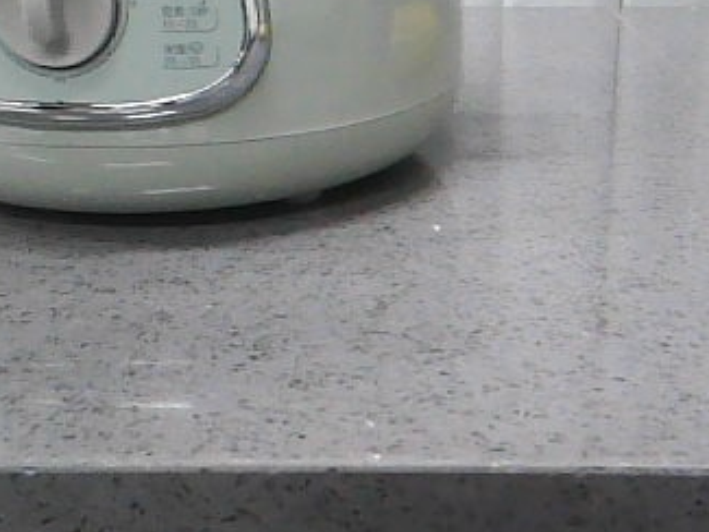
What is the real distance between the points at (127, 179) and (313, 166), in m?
0.06
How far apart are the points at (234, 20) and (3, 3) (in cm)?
7.0
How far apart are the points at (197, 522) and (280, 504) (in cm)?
2.0
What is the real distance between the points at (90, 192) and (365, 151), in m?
0.10
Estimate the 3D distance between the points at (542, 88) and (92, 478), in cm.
66.4
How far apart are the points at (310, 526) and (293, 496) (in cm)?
0.9
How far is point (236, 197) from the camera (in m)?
0.37
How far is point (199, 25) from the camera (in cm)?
33.3
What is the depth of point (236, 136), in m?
0.36
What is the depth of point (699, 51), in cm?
85.8
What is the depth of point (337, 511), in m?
0.26
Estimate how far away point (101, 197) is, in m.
0.36
